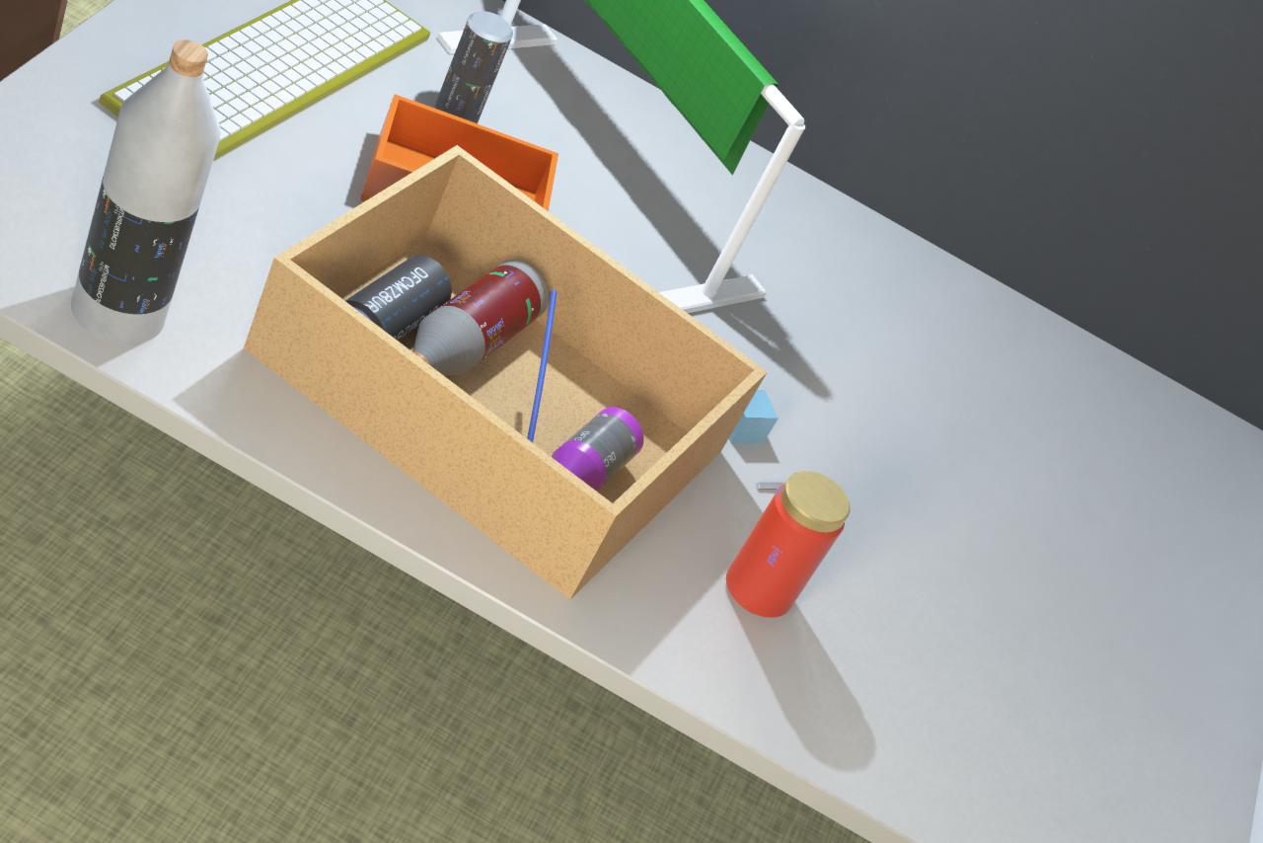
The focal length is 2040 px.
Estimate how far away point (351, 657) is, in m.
2.830
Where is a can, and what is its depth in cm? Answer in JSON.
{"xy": [475, 66], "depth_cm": 226.1}
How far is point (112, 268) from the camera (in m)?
1.836
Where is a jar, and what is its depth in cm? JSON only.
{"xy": [787, 544], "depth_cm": 188.7}
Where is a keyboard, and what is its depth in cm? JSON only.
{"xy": [290, 61], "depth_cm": 226.9}
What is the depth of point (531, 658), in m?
2.950
